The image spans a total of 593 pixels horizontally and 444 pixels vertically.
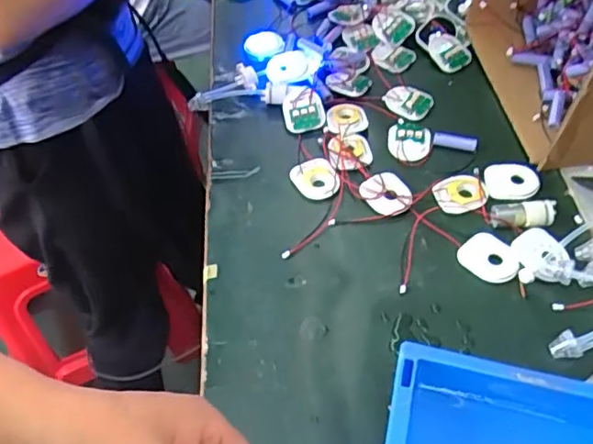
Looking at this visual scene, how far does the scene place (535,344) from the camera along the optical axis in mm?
541

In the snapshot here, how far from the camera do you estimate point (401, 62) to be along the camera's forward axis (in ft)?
2.588

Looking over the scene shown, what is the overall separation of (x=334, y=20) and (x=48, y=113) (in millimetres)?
434

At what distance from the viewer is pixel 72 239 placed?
0.693 meters

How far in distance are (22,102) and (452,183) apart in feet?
1.526

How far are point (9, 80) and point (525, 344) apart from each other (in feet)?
1.841

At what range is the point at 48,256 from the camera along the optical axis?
0.758 meters

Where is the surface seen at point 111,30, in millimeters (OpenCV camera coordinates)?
(-208, -215, 647)

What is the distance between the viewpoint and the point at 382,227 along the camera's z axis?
24.81 inches

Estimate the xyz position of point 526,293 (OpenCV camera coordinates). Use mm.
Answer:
(227, 70, 569)

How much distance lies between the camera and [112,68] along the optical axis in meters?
0.666

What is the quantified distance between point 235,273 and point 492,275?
262mm

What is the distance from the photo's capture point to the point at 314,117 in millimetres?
724

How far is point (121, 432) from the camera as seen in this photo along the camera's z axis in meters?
0.236

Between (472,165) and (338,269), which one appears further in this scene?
(472,165)

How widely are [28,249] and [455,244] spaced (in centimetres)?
54.1

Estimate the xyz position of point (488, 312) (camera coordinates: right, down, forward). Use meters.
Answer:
(0.188, 0.088, 0.563)

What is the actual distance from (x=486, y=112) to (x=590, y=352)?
325mm

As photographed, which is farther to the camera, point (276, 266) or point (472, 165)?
point (472, 165)

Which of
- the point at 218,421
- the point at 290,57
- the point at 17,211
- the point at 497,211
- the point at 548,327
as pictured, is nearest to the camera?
the point at 218,421

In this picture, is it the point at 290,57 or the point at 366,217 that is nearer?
the point at 366,217

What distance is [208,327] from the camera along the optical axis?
0.566 m

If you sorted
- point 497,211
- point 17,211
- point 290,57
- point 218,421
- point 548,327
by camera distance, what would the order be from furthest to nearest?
1. point 290,57
2. point 17,211
3. point 497,211
4. point 548,327
5. point 218,421
